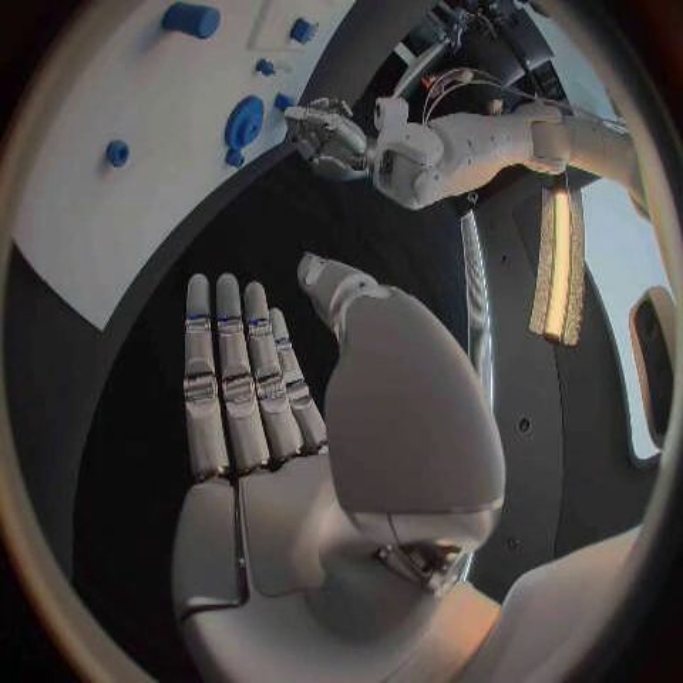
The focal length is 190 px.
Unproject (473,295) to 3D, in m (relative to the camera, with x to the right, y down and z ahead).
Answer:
(1.588, -0.432, 1.871)

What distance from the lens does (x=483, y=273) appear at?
180.6 cm

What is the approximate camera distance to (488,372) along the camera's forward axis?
4.677 ft

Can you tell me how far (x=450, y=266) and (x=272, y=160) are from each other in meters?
1.835

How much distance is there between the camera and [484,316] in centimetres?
165.6

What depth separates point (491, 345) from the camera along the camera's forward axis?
1486 mm

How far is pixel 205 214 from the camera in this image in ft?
0.795

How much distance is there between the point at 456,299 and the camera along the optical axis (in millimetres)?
1648

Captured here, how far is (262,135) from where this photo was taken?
0.222m

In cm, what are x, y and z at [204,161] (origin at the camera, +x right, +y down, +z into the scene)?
(-15.3, -16.7, 15.3)

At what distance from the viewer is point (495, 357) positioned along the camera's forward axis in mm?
1405

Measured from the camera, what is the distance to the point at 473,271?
1963 millimetres

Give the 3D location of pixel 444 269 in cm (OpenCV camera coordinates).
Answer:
(97.1, -51.8, 151.6)
